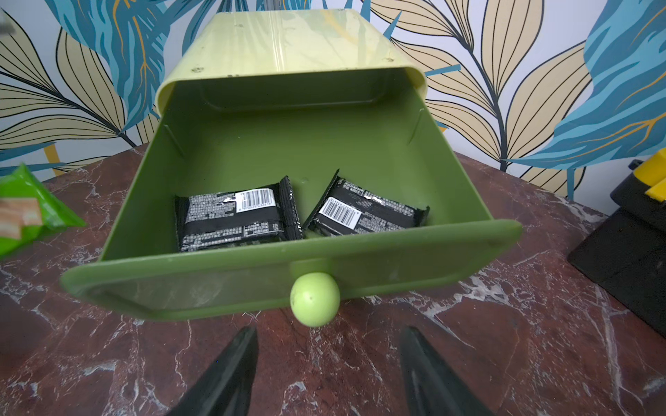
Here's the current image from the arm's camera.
Prompt: How far sideways must you move the gripper to be aligned with the round knob?
Response: left: 0.6 cm

Prompt: In the wrist cam, what up/down offset separates the end effector's pointing axis from the round knob?
Response: up: 1.0 cm

Prompt: How much farther forward along the gripper's pointing direction is the round knob than the fingertips?
Response: 1.3 cm

